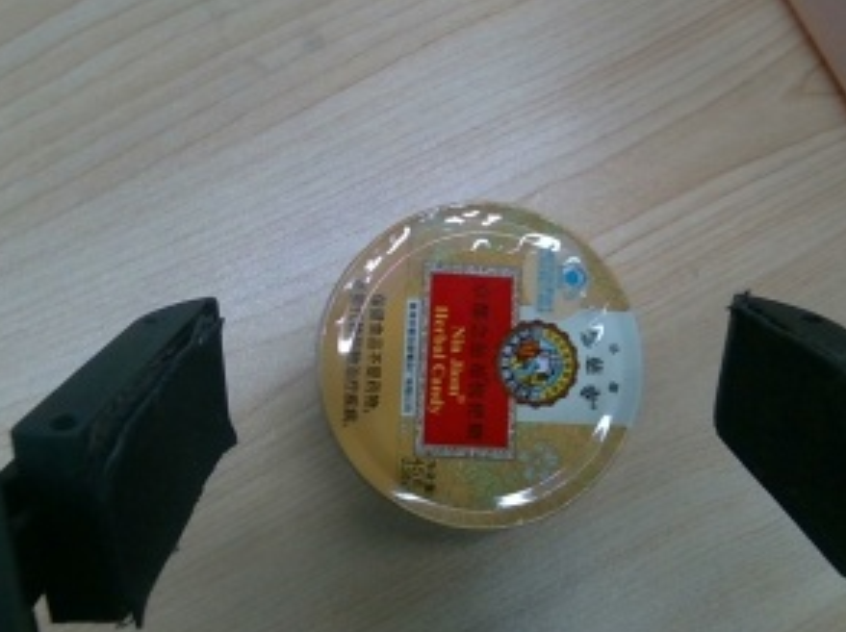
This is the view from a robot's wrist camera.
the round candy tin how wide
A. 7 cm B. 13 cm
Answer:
A. 7 cm
